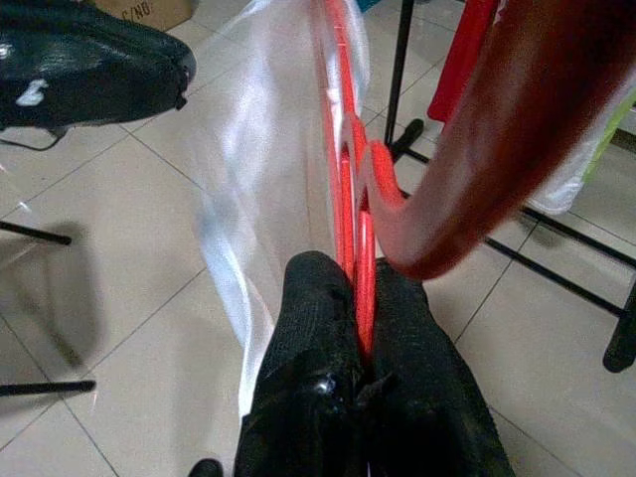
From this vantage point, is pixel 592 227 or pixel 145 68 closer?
pixel 145 68

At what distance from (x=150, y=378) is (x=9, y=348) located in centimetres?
36.1

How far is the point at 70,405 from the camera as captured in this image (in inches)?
32.20

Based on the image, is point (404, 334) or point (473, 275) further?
point (473, 275)

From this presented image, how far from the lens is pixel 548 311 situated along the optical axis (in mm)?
856

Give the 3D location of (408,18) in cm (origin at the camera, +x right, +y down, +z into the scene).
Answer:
(15.8, -38.0, 69.8)

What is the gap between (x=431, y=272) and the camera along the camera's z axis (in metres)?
0.067

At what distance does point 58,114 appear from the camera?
3.66 inches

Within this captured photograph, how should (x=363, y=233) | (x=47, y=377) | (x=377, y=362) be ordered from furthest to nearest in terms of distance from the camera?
(x=47, y=377) → (x=363, y=233) → (x=377, y=362)

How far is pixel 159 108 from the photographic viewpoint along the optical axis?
0.343 ft

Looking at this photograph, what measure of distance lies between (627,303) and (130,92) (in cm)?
102.4

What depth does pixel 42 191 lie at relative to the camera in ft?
3.672

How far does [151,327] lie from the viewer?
2.893 ft

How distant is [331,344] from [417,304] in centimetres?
1.9

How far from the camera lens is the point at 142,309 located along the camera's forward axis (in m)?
0.905

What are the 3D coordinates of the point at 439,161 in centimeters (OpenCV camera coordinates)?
(2.0, -1.2, 6.7)

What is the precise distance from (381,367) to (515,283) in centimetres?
93.9

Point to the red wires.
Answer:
[350, 228]
